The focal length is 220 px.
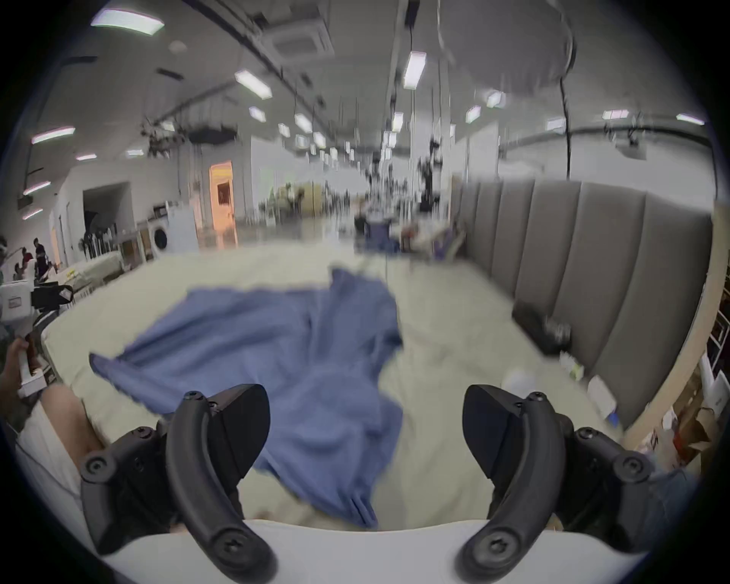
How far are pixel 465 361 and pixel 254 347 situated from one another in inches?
14.80

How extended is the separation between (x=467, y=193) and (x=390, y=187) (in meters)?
3.527

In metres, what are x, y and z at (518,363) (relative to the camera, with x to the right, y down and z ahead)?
(0.277, 0.128, 0.313)

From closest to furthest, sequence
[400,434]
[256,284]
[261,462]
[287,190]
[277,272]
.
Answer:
[261,462] → [400,434] → [256,284] → [277,272] → [287,190]

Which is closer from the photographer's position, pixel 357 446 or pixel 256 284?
pixel 357 446

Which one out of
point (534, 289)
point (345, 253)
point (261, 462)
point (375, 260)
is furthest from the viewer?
point (345, 253)

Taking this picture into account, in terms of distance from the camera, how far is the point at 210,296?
536 millimetres

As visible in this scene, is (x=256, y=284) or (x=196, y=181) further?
(x=196, y=181)

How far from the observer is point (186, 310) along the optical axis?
0.450 m

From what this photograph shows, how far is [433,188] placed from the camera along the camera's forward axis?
2.291 m

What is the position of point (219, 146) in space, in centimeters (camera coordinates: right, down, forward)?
(-504.0, -504.1, 523.5)

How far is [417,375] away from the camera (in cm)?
31.3

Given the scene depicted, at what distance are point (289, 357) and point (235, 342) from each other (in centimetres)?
12.4

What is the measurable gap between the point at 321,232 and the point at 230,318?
4.619 m

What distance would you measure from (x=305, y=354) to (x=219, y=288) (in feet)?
1.466

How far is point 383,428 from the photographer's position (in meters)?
0.233

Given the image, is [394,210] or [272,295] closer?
[272,295]

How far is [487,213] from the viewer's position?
64.9 centimetres

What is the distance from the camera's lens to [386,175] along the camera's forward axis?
4291mm

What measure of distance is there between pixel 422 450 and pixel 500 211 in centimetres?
67.7

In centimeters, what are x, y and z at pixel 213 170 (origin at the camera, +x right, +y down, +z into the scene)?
(-528.4, -426.5, 552.5)

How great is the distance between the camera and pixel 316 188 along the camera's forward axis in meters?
6.937

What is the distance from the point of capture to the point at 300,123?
5793mm
